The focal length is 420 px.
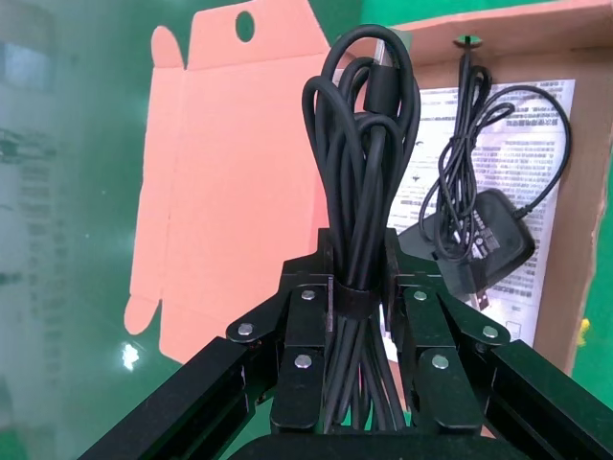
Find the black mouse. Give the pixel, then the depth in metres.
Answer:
[486,241], 0.251 metres

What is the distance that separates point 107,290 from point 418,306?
581 millimetres

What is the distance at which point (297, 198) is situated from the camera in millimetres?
347

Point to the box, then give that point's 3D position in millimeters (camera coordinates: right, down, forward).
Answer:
(591, 220), at (160, -5, 223)

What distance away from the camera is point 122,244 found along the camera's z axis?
1.864ft

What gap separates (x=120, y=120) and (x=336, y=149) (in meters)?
0.511

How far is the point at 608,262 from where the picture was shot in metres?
0.219

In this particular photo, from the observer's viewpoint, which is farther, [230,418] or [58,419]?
[58,419]

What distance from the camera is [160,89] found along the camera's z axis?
0.491 metres

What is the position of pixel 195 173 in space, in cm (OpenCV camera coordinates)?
(-11.4, -5.8, 44.0)

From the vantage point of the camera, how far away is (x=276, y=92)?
0.366 metres

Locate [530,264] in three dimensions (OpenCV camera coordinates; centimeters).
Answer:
(13.6, 2.1, 24.4)

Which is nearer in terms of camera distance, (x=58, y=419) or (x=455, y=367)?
(x=455, y=367)

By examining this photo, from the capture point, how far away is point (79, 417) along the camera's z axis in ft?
2.237

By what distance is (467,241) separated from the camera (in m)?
0.258

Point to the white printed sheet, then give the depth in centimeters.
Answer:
(525, 106), 24.5 centimeters

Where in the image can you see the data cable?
(362, 126)

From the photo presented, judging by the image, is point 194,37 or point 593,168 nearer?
point 593,168

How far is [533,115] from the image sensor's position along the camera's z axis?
0.242 m

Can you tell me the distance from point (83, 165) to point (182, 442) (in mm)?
651

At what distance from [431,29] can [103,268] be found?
0.538 metres
